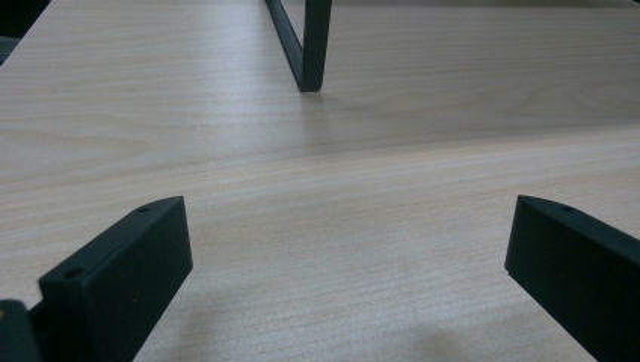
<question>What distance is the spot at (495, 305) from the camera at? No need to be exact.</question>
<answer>5 in</answer>
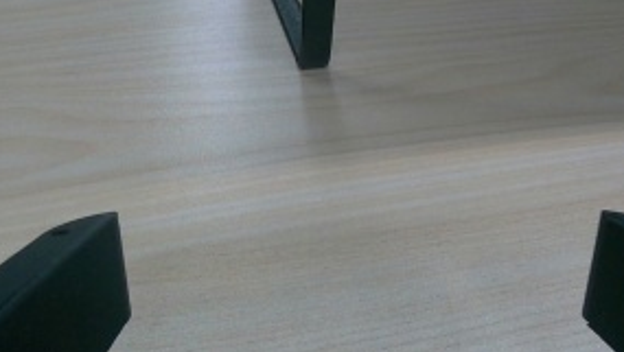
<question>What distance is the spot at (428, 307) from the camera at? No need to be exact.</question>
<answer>5 in</answer>
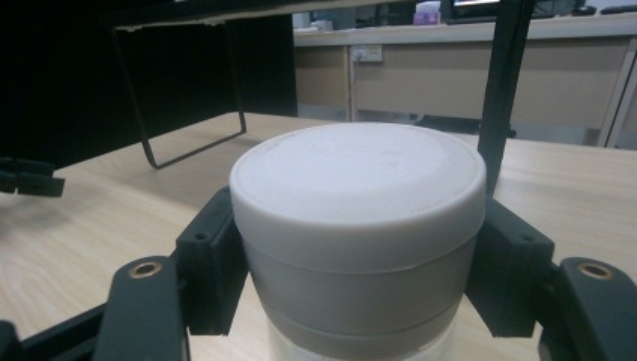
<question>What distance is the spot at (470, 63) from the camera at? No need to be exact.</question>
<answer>60 in</answer>
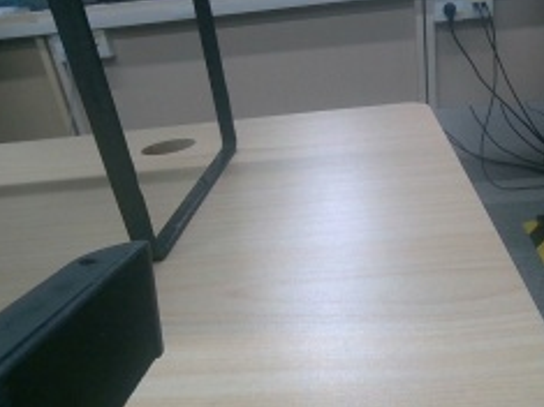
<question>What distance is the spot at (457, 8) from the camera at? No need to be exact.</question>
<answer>59 in</answer>
